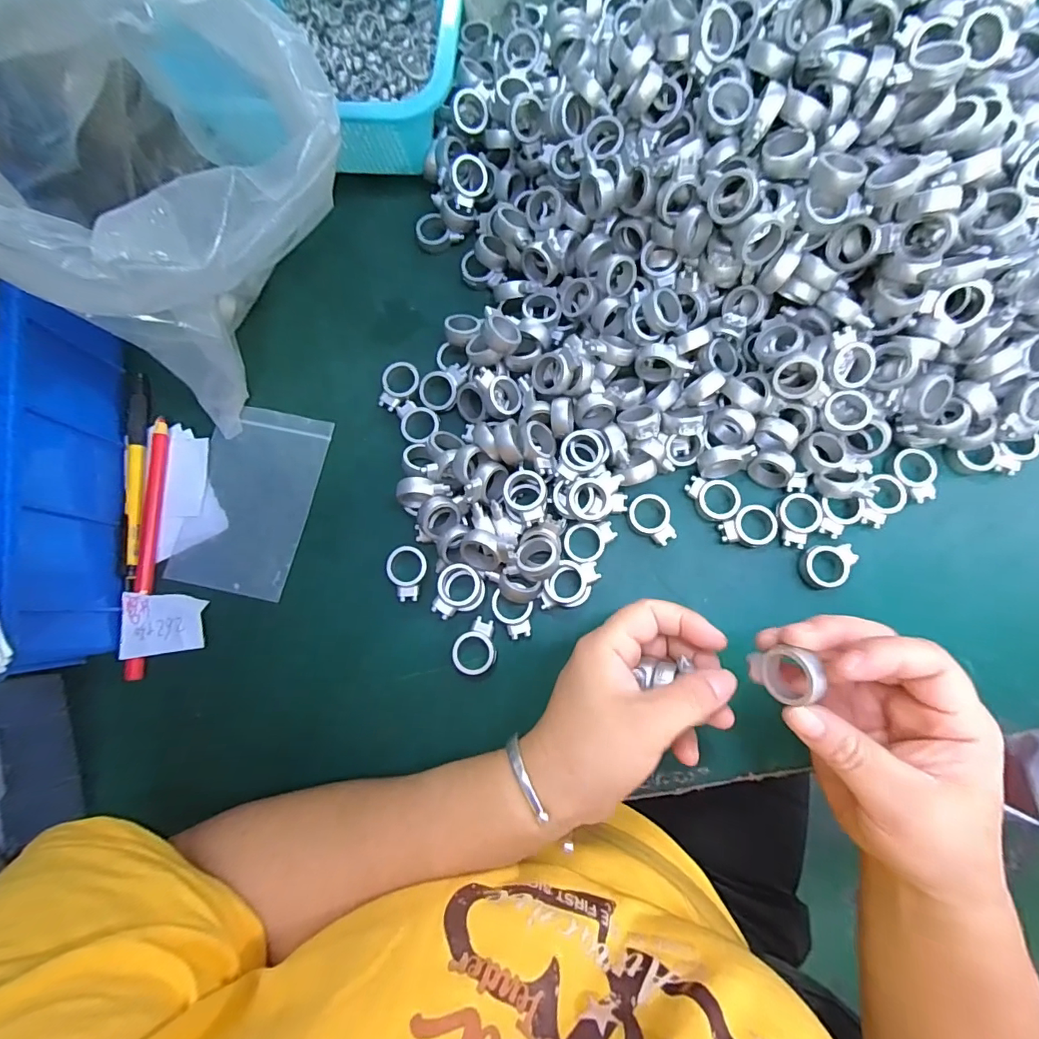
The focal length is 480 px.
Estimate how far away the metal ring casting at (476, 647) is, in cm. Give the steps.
Opposite edges: (476, 617), (476, 676)
Actual span ≈ 3.6 cm
Span in pixels = 676 − 617 = 59 px
Distance = focal length × actual span ÷ span in pixels = 480 × 3.6 ÷ 59 = 29.3 cm
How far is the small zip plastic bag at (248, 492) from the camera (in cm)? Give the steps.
Opposite edges: (279, 411), (219, 592)
Actual span ≈ 12.7 cm
Span in pixels = √((279 − 219)² + (592 − 411)²) = 191 px
Distance = focal length × actual span ÷ span in pixels = 480 × 12.7 ÷ 191 = 31.9 cm
